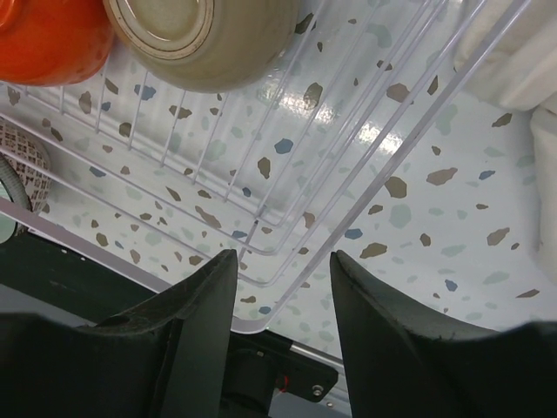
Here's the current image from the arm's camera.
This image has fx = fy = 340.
The lateral move that lines the hand up with the glossy orange-red bowl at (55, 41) is 0.130 m left.
The left/right displacement of the white cloth at (515, 77) relative to the tool tip is 0.118 m right.
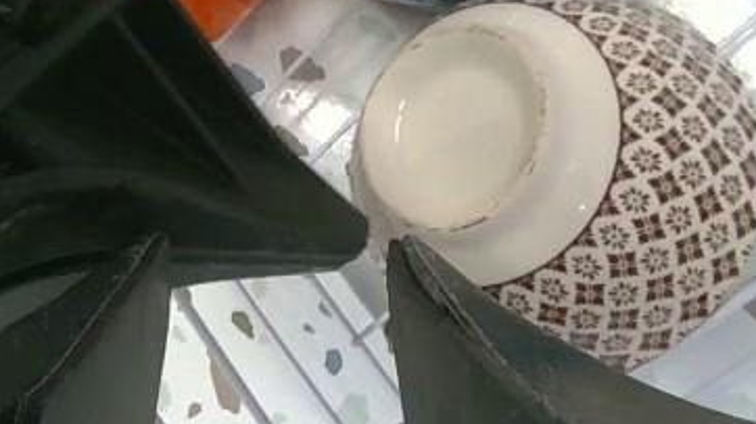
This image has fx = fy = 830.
The lateral move that lines the hand up with the brown-patterned beige bowl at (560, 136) is 0.066 m right.
